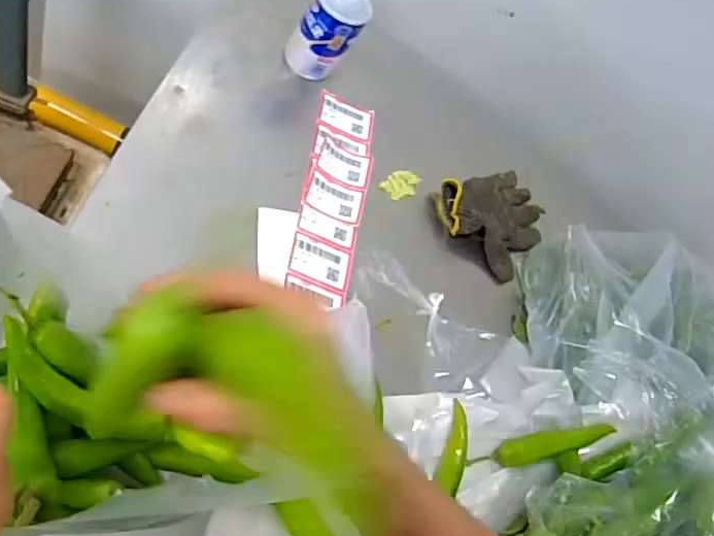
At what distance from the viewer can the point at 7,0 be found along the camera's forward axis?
721 millimetres

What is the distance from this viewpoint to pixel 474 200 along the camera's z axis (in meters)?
0.787

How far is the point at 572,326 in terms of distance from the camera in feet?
2.482

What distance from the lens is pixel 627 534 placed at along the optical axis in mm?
548

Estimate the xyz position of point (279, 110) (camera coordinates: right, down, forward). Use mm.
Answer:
(-85, -190, 748)

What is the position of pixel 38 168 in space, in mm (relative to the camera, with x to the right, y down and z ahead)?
(-505, -176, 933)

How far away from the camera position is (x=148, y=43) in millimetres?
1154

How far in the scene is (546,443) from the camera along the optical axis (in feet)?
2.277

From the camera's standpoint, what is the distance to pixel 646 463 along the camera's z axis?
22.94 inches

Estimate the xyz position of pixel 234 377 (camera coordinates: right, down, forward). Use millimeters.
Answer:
(-51, 46, 262)

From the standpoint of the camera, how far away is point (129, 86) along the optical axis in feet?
4.265

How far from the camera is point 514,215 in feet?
2.742
